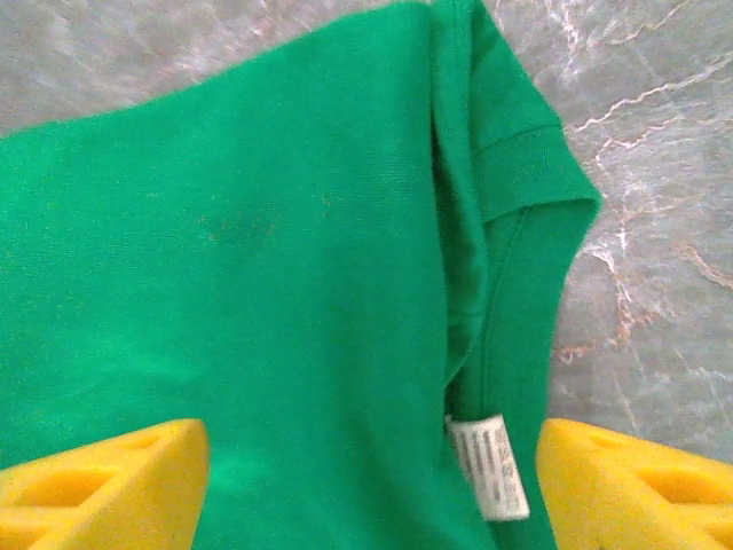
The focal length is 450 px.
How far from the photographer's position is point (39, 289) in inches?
5.67

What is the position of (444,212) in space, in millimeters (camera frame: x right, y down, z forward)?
(20, -16, 123)

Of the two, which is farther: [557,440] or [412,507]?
[412,507]

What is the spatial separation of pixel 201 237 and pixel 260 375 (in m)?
0.044

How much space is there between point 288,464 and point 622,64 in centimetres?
14.5

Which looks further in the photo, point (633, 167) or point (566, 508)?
point (633, 167)

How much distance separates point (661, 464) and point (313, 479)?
8.9 cm

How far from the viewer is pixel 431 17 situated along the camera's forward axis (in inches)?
4.64

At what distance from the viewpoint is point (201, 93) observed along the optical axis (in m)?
0.137

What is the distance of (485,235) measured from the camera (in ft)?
0.407

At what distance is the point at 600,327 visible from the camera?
0.126m

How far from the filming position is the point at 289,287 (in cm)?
12.6

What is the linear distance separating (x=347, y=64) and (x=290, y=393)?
92 mm

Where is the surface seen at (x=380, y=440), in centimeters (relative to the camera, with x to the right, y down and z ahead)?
(0.3, 4.6, 12.1)

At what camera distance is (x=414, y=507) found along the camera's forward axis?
12.1 centimetres

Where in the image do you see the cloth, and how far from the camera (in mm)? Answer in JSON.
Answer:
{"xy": [263, 287], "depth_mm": 128}

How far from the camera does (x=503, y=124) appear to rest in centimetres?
12.2

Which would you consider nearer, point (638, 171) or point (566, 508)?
point (566, 508)
